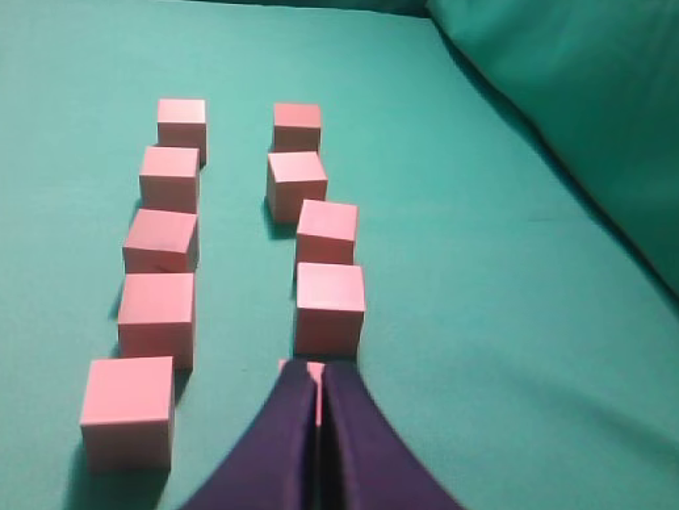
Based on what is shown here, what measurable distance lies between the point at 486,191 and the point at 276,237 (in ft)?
0.48

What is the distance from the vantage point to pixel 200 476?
0.24 metres

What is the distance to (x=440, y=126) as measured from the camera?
476mm

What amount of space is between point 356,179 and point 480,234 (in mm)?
85

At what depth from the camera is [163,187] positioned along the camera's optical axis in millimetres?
347

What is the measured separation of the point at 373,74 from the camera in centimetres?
53.5

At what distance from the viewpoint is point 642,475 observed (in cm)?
26.8

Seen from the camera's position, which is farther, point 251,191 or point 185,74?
point 185,74

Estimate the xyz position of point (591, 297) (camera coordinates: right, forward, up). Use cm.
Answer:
(13.2, 34.7, -2.2)

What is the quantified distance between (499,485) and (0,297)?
22.7 centimetres

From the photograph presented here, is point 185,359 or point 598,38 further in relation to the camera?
point 598,38

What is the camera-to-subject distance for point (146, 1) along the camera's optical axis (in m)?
0.60

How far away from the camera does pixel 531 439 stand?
0.27 metres

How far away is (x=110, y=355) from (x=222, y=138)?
194 mm

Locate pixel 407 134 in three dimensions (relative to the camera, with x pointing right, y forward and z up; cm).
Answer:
(4.9, 46.1, 8.7)

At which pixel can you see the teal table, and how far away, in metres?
(528, 371), 0.299 metres

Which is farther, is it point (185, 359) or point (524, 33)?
point (524, 33)

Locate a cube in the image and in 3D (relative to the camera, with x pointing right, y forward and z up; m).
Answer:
[330, 306], at (-0.004, 0.280, -0.022)

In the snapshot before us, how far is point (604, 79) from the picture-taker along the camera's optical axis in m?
0.39
